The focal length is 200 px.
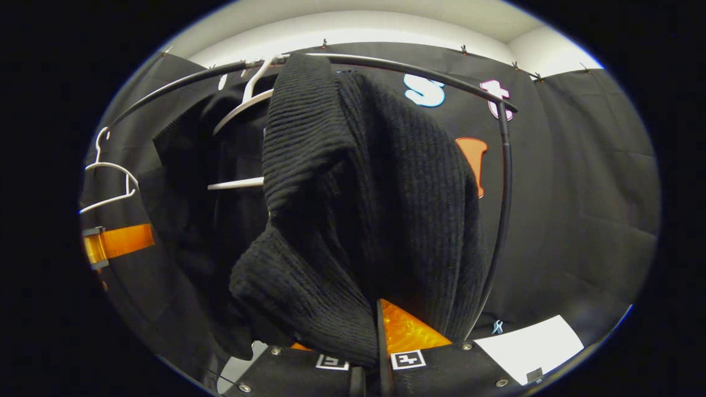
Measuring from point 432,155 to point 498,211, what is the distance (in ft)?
3.151

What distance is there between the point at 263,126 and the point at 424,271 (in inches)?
8.16

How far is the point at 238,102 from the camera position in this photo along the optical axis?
7.00 inches

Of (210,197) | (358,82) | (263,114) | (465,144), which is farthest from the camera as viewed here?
(465,144)

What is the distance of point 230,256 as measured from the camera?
235mm

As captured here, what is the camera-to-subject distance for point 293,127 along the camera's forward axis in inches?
3.30

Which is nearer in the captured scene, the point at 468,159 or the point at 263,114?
the point at 263,114

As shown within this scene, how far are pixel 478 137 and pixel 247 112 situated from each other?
0.959 meters

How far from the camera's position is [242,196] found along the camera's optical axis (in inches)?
8.04

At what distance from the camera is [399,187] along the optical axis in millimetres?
103

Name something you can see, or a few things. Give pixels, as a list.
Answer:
- hanger (245,104)
- white sheet (527,345)

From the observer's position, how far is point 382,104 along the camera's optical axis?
101 millimetres

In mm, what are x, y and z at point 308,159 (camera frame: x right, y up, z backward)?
(-19, 19, -79)

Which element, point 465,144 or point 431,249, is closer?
point 431,249

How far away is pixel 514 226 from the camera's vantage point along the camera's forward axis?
752 millimetres

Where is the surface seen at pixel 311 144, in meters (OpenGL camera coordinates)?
(-0.018, 0.027, -0.080)

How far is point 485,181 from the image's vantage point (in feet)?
2.543

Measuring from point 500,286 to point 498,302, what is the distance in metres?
0.144
